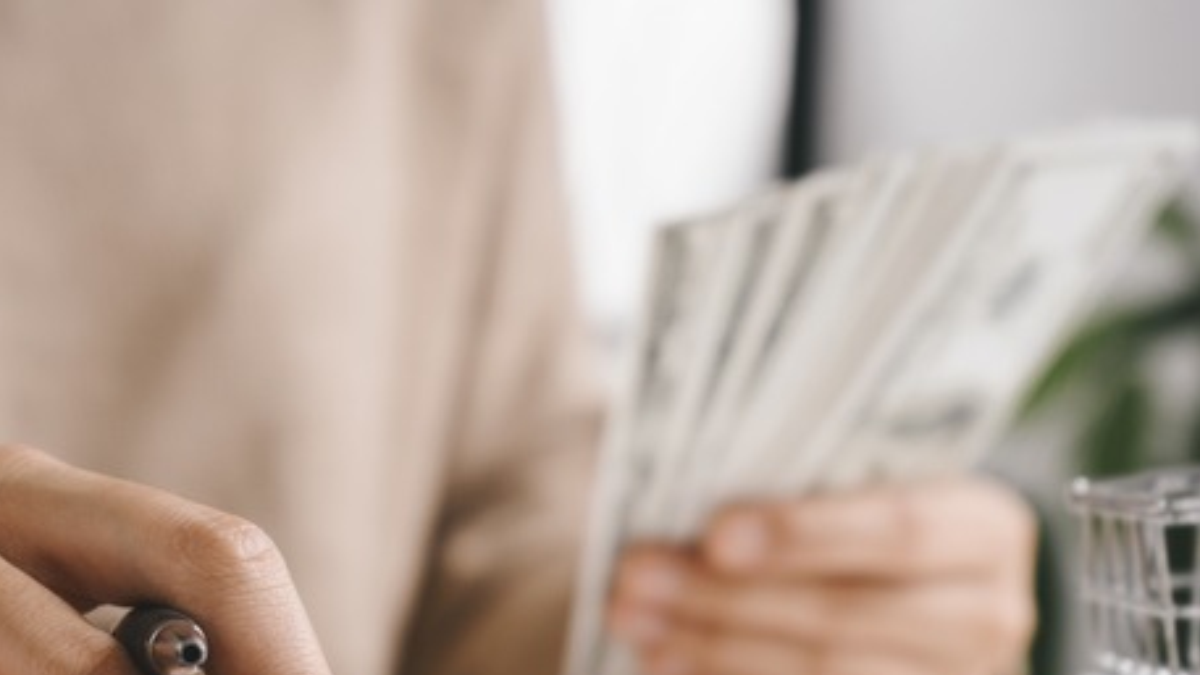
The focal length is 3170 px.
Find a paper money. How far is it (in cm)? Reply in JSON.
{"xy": [854, 337], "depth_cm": 76.0}
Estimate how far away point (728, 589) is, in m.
0.818
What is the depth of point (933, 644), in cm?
85.1
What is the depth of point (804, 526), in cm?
81.8
